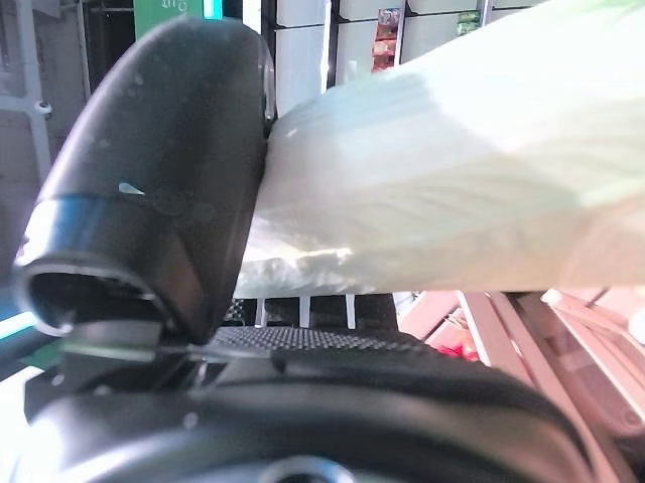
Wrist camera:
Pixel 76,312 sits 5.2 cm from the camera.
